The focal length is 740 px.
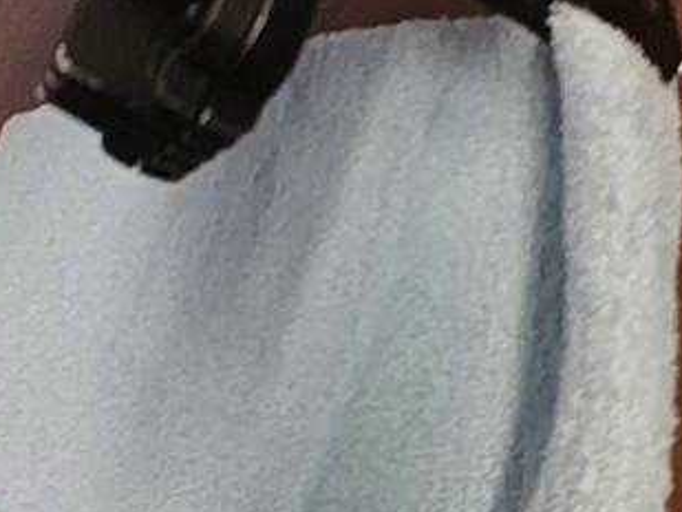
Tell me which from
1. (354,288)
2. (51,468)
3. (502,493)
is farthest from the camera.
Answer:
(51,468)

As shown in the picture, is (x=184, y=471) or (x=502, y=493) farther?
(x=184, y=471)

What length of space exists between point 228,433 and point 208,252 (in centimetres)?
5.4

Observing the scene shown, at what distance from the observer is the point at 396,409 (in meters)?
0.154

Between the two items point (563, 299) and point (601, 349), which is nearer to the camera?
point (601, 349)

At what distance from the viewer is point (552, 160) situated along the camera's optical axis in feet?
0.526

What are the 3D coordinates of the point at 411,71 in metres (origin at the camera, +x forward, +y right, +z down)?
(0.195, 0.018, -0.049)

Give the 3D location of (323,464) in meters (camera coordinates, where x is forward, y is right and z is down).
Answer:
(0.157, -0.004, 0.045)

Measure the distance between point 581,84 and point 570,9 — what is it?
0.017 metres

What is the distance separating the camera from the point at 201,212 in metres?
0.215

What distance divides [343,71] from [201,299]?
0.245ft

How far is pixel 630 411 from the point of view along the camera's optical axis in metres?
0.115

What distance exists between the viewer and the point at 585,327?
12.6 centimetres

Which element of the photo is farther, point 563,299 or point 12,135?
point 12,135

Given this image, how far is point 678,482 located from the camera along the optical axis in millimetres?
125

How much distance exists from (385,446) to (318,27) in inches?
6.10

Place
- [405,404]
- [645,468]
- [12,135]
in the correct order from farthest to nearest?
[12,135]
[405,404]
[645,468]

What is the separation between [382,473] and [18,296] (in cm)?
16.3

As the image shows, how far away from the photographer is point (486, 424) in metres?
0.141

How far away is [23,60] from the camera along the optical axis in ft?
1.260

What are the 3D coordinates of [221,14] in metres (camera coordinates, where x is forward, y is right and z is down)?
(0.075, -0.013, -0.025)

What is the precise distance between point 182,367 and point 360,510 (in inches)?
2.69

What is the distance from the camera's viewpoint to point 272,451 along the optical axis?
166 millimetres
